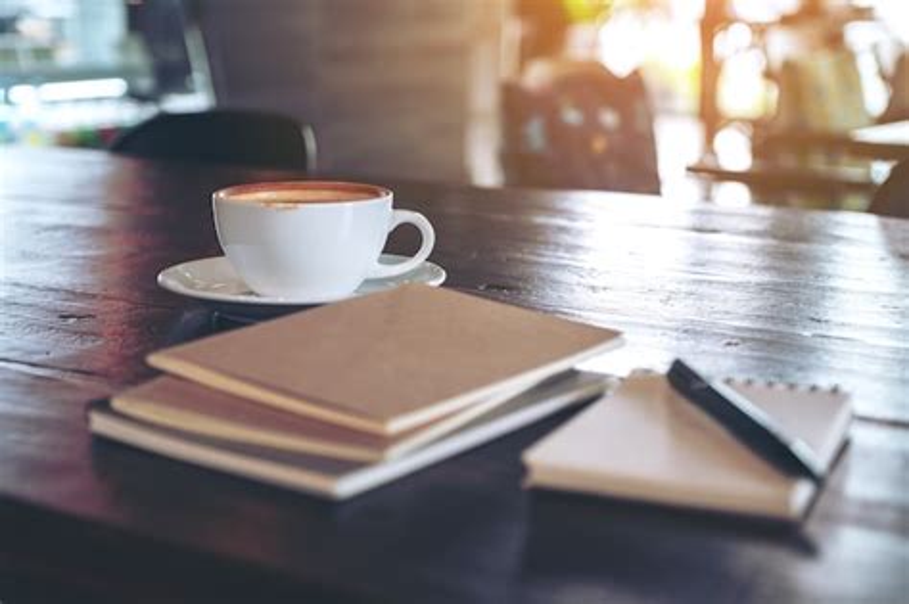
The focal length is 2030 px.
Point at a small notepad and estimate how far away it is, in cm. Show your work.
Location: (689, 449)
Edge pixels: (524, 457), (842, 441)
Size in pixels = √((842 - 524)² + (457 - 441)²) = 318 px
Real size ≈ 13.6 cm
Depth = focal length · real size / size in pixels = 2030 · 13.6 / 318 = 86.8 cm
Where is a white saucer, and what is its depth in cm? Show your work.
Location: (254, 303)
Edge pixels: (165, 288), (442, 280)
Size in pixels = √((442 - 165)² + (288 - 280)²) = 277 px
Real size ≈ 15.9 cm
Depth = focal length · real size / size in pixels = 2030 · 15.9 / 277 = 116.5 cm
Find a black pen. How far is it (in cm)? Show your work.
Location: (745, 422)
Edge pixels: (670, 369), (821, 478)
Size in pixels = √((821 - 670)² + (478 - 369)²) = 186 px
Real size ≈ 8.2 cm
Depth = focal length · real size / size in pixels = 2030 · 8.2 / 186 = 89.5 cm
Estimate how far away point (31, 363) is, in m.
1.074
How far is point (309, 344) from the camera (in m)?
0.974
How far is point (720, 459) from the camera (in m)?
0.861
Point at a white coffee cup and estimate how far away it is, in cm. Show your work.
Location: (311, 236)
Edge pixels: (217, 232), (434, 240)
Size in pixels = √((434 - 217)² + (240 - 232)²) = 217 px
Real size ≈ 11.8 cm
Depth = focal length · real size / size in pixels = 2030 · 11.8 / 217 = 110.4 cm
